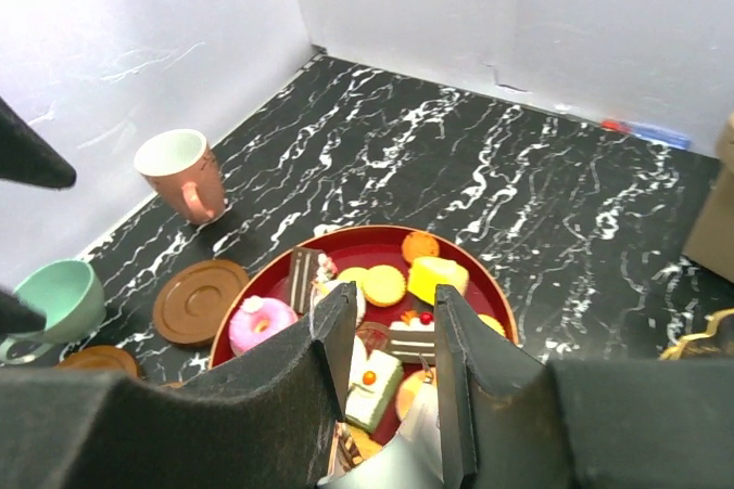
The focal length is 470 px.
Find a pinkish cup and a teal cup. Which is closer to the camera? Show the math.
Pinkish cup: pixel (175, 158), depth ≈ 57.9 cm
Teal cup: pixel (60, 291), depth ≈ 51.5 cm
Depths: 51.5 < 57.9
Closer: teal cup
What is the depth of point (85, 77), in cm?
57.2
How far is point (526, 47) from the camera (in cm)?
69.3
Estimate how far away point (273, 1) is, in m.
0.785
